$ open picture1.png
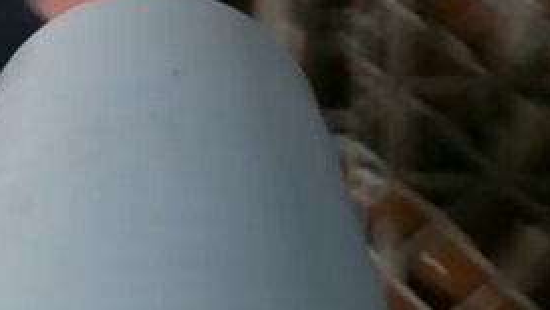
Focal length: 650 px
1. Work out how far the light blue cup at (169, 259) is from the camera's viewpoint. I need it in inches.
Approximately 2.7 inches.
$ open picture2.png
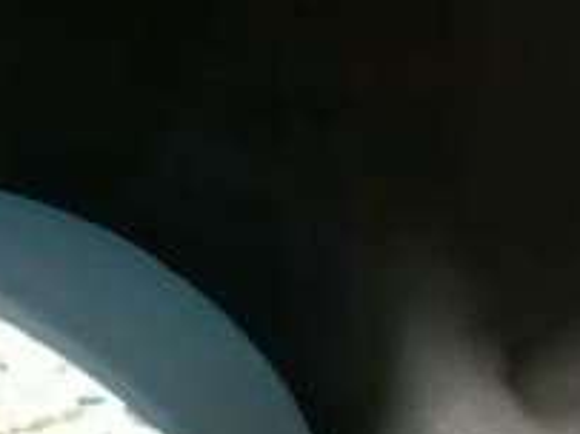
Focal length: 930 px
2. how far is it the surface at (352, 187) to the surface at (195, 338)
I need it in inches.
They're about 1.0 inches apart.
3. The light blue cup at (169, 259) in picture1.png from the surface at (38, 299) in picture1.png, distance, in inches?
Around 0.6 inches, point to point.
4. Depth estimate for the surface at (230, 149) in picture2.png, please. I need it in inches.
About 4.3 inches.
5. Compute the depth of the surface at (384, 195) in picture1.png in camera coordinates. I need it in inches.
I'd say 13.9 inches.
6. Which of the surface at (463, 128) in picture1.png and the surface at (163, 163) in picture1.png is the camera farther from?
It would be the surface at (463, 128) in picture1.png.
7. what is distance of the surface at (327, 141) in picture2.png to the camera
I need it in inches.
Around 4.2 inches.
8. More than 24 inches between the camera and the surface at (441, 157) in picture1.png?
Nope.
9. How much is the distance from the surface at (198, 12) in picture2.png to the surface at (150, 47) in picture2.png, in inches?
About 0.3 inches.
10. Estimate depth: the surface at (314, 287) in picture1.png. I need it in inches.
The surface at (314, 287) in picture1.png sits about 3.0 inches away.
